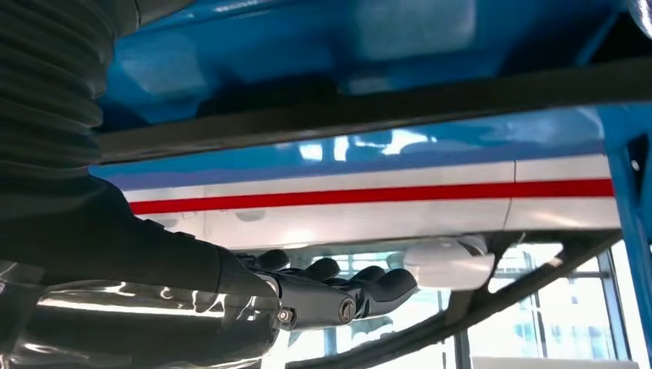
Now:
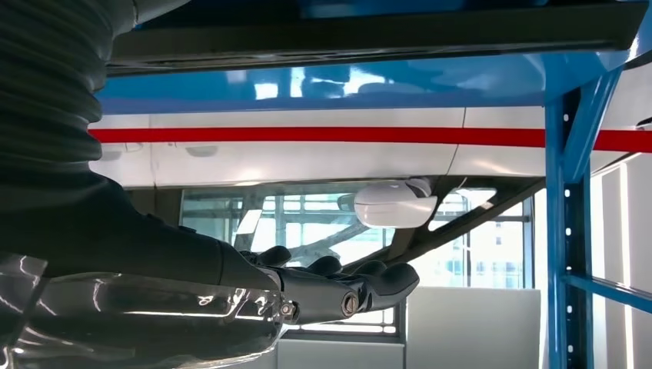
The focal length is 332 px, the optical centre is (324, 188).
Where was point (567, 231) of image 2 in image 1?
out of view
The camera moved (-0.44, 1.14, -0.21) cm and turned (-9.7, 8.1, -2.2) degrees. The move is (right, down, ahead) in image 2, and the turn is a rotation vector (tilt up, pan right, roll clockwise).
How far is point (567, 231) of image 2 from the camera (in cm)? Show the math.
Match in image 1: out of view, so can't triangulate
Estimated depth: about 47.0 cm
